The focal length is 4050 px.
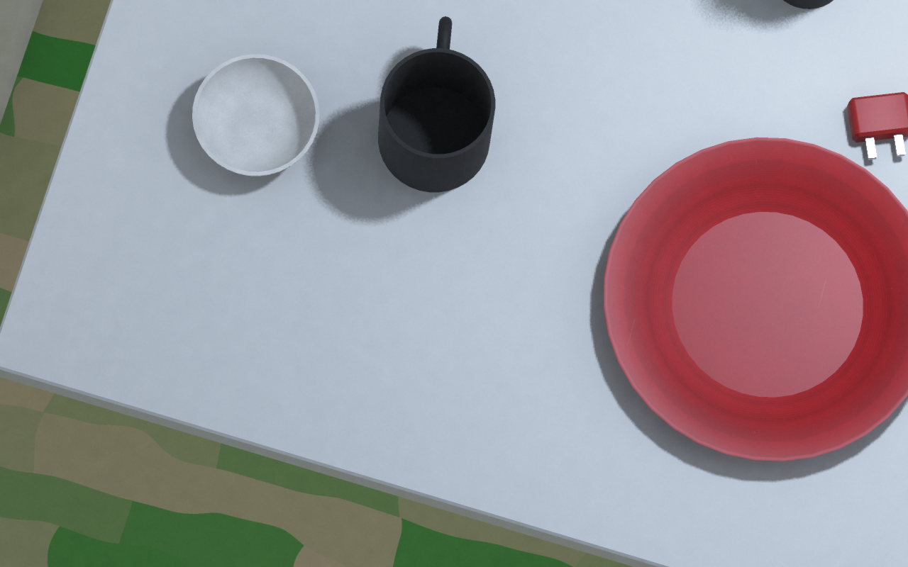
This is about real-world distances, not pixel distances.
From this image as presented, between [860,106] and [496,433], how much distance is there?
373 mm

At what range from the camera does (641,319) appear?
3027 millimetres

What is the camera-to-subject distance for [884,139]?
308.0 centimetres

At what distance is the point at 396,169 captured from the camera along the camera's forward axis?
3.041 m

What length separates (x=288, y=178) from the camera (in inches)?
120.39

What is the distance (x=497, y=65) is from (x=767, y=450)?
0.363m

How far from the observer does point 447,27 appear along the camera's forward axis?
3011mm

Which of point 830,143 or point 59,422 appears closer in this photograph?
point 830,143

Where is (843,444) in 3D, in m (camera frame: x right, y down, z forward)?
(0.288, 0.119, 2.997)

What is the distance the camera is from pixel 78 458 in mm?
3810

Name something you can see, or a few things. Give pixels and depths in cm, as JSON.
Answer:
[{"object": "plate", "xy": [763, 298], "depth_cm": 304.3}, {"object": "mug", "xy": [435, 117], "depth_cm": 307.0}]

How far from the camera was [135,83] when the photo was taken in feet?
10.082

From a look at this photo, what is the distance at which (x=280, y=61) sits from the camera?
3.050m

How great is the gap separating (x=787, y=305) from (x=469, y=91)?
0.944ft

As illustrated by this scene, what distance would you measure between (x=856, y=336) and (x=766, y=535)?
16.7 cm

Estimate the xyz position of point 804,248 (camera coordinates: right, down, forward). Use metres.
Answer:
(0.264, -0.026, 3.054)

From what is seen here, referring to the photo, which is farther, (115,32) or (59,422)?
(59,422)
